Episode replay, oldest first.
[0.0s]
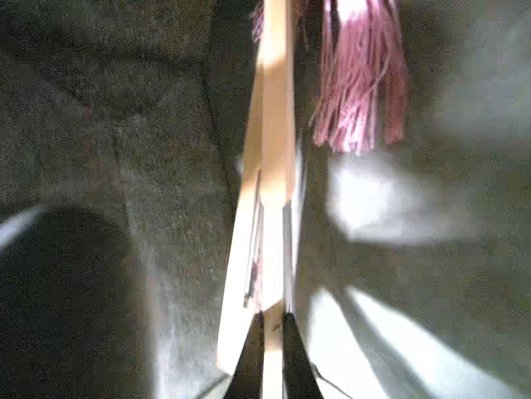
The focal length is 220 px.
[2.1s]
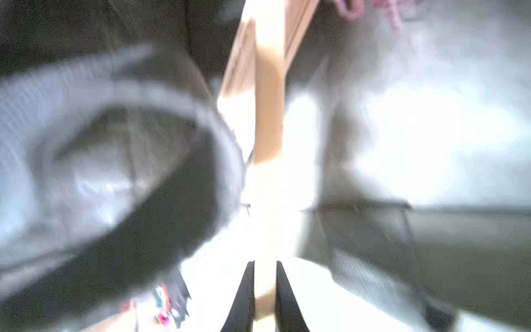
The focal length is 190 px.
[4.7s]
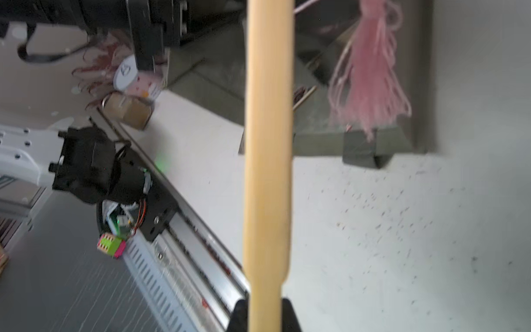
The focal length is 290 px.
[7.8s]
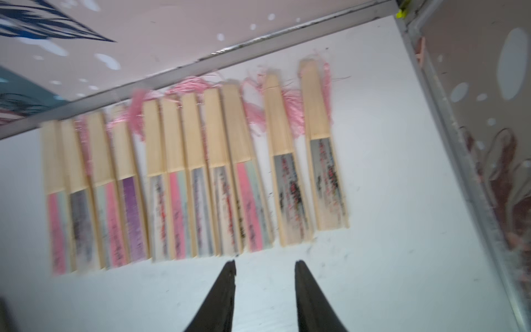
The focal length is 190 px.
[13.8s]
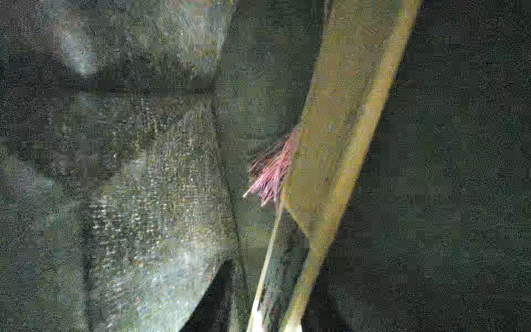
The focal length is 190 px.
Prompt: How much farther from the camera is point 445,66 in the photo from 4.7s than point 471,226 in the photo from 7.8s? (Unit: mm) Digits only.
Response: 115

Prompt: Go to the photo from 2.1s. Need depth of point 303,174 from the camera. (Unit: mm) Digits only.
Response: 118

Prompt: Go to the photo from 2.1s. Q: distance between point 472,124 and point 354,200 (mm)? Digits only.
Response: 50

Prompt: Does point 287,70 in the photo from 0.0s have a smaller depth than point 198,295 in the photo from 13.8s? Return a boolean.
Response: True

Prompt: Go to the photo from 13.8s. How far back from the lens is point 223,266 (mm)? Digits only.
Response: 87

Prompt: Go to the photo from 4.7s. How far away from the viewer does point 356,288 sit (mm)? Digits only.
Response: 313

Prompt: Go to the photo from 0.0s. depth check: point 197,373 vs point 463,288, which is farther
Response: point 197,373

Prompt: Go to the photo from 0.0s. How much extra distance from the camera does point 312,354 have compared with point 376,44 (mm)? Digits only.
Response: 50

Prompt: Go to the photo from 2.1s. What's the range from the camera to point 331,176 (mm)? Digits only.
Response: 105

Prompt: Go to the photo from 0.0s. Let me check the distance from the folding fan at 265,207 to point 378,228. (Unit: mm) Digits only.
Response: 44

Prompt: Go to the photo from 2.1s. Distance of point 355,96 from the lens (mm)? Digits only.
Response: 92

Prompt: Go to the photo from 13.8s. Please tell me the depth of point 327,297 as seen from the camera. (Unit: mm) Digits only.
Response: 70

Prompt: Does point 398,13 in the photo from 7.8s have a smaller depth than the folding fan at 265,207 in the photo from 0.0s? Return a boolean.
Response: False

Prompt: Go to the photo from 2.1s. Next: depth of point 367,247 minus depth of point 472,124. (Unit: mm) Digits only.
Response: 27

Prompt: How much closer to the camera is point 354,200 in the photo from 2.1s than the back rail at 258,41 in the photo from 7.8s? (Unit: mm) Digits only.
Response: 194

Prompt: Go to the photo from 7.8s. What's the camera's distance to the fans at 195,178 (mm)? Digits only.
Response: 247

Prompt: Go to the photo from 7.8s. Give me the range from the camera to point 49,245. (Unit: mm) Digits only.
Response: 262

